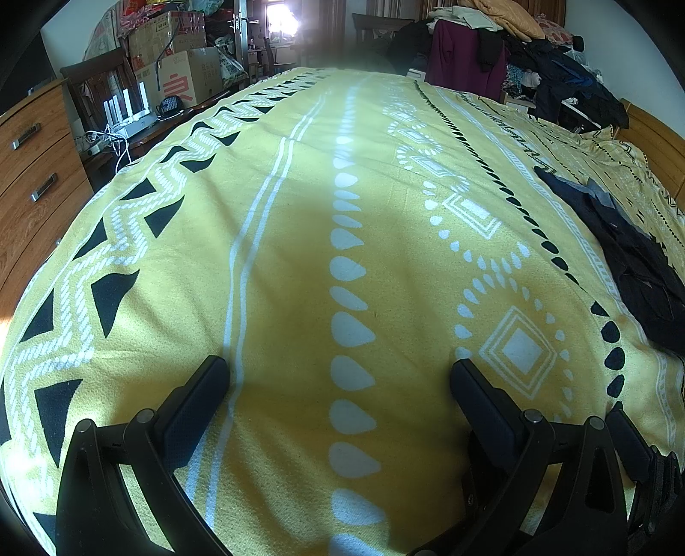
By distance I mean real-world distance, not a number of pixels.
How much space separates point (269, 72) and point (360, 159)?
15.887ft

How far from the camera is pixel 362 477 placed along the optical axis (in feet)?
0.237

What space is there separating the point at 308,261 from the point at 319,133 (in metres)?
0.213

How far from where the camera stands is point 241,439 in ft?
0.252

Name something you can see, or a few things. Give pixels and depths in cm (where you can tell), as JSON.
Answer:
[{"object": "bedspread", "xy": [278, 257], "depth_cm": 13.0}, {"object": "garment", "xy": [633, 257]}]

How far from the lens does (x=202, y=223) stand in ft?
0.476

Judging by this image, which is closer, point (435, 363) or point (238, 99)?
point (435, 363)

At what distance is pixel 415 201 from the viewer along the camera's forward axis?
0.546 ft

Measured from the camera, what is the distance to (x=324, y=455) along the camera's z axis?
3.02 inches

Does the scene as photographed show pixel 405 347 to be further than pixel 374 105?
No

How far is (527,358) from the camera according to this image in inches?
4.02

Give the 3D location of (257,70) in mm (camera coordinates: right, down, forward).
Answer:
(-1668, -4230, 3691)

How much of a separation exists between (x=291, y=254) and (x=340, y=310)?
0.041 meters

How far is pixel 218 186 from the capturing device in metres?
0.174

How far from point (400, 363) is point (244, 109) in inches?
16.37

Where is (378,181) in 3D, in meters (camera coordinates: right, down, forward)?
(0.027, -0.077, 0.183)

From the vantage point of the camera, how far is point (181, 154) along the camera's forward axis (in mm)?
210

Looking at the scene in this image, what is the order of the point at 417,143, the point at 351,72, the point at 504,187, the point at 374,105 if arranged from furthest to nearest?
the point at 351,72
the point at 374,105
the point at 417,143
the point at 504,187
